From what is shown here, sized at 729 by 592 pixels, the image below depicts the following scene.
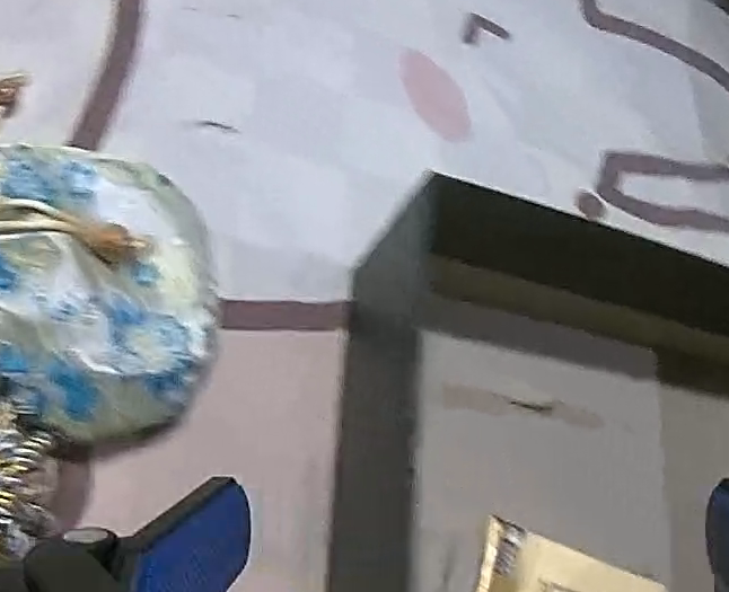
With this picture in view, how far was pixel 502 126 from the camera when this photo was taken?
0.37 metres

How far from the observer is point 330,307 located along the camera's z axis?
0.30 metres

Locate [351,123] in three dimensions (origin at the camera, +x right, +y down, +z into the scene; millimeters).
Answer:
(-6, -70, 338)

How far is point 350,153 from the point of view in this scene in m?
0.33

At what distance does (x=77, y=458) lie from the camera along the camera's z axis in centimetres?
24.9

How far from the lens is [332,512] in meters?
0.27

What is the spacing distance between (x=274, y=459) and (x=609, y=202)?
0.652 ft

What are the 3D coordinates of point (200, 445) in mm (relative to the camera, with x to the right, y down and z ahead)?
(-53, 48, 265)

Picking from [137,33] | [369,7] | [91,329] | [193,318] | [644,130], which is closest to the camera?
[91,329]

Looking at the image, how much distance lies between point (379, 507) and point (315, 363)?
2.99 inches

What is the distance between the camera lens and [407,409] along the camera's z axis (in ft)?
0.73

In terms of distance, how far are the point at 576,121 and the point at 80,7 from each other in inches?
9.08

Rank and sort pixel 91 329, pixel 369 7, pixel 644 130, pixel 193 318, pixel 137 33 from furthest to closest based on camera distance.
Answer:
pixel 644 130, pixel 369 7, pixel 137 33, pixel 193 318, pixel 91 329

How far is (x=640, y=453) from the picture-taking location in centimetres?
32.0

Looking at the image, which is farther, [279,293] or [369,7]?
[369,7]

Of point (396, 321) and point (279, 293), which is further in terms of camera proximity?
point (279, 293)

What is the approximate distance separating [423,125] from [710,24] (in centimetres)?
22.7

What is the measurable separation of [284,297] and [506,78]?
0.530ft

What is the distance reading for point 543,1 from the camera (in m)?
0.41

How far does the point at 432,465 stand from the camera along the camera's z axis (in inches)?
11.34

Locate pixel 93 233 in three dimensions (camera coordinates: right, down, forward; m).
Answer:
(-0.082, -0.018, 0.245)

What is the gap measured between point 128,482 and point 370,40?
8.48 inches
